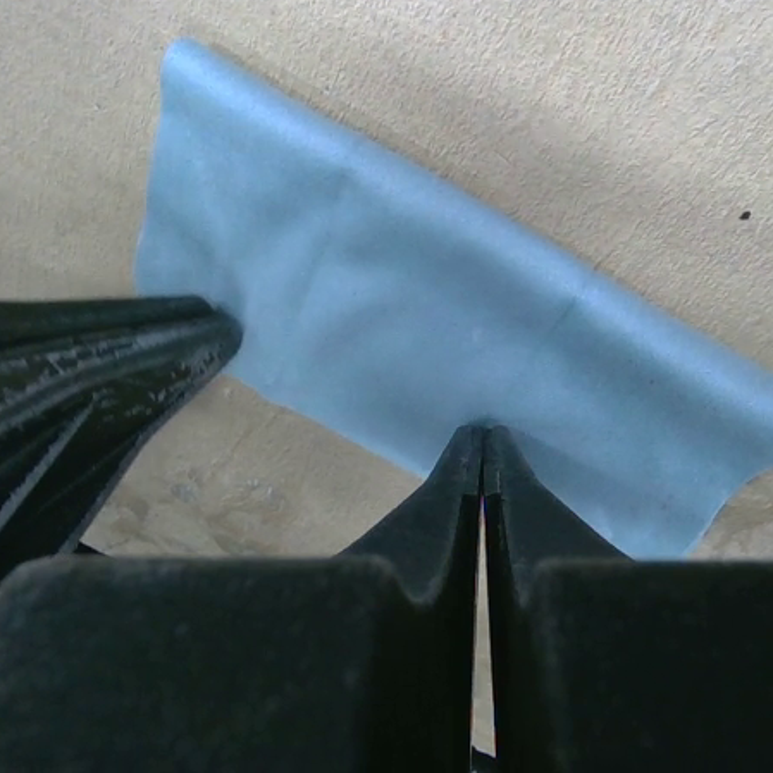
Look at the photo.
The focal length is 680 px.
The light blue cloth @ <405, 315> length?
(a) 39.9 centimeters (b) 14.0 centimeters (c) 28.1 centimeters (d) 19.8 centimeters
(b)
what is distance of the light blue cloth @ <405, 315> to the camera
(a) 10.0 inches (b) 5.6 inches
(b)
